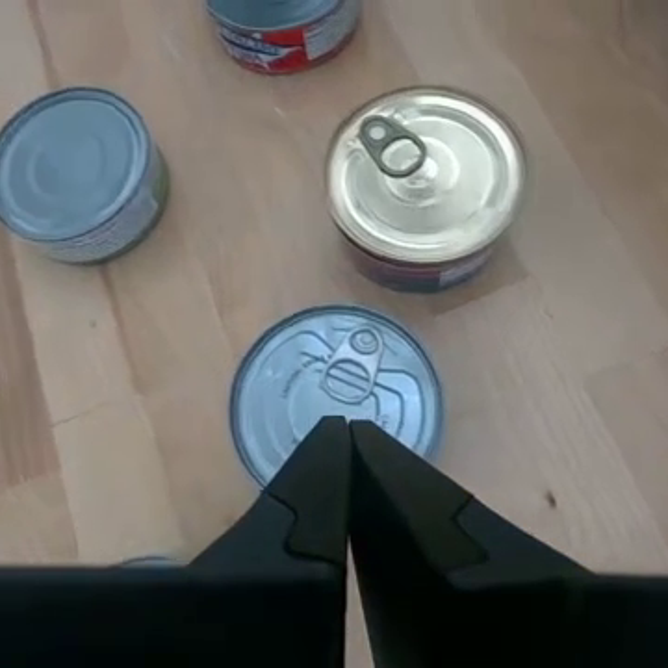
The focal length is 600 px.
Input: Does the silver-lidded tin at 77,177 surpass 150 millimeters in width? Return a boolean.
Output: False
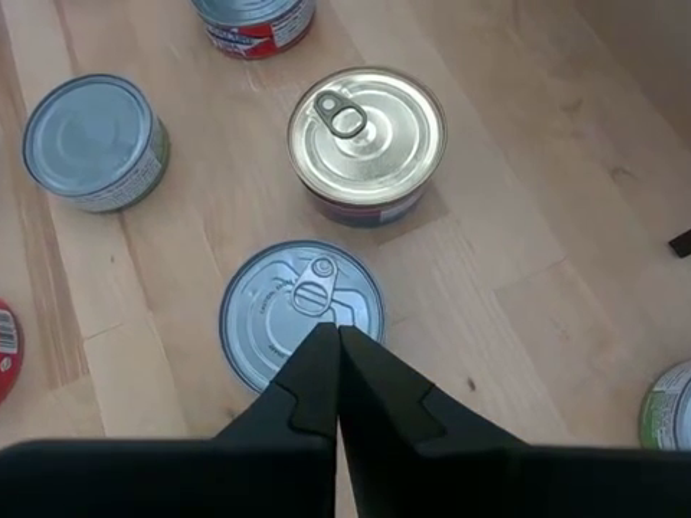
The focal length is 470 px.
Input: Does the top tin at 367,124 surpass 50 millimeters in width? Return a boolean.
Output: True
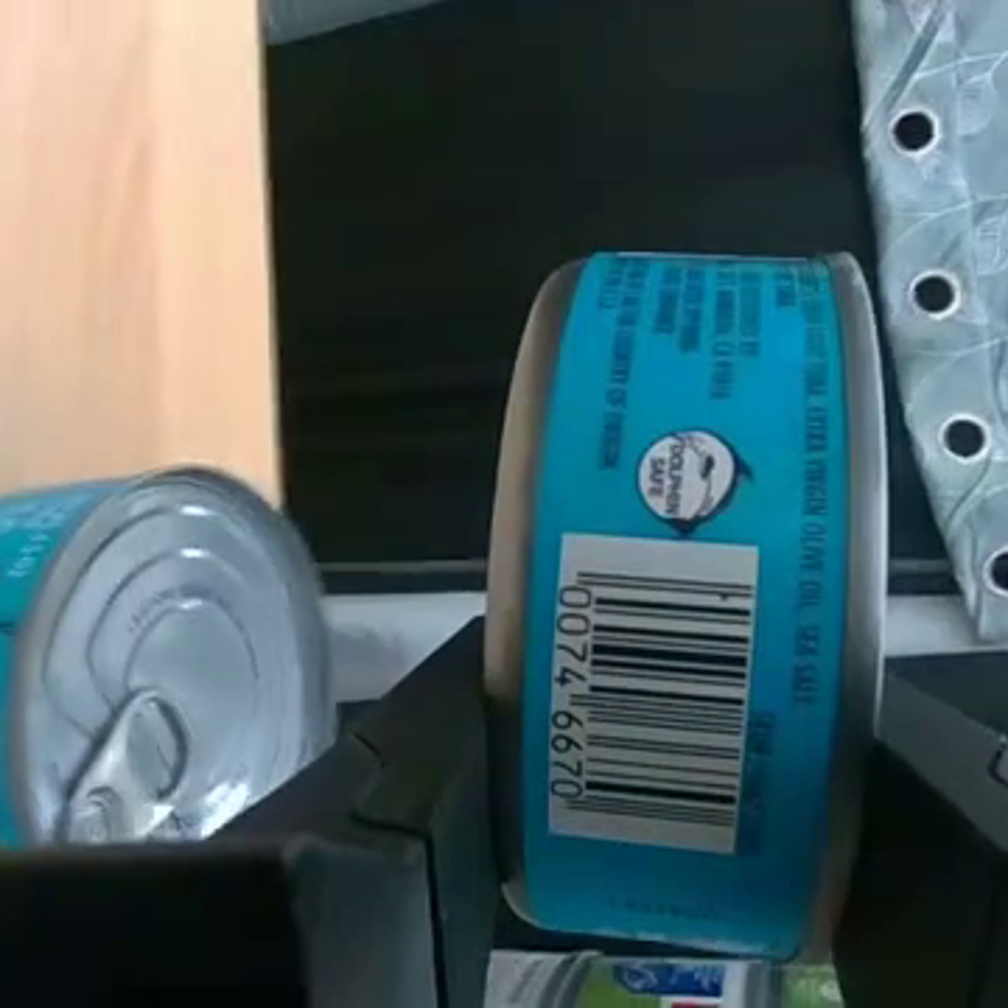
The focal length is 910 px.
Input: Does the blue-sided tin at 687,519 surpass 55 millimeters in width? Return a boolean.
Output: False
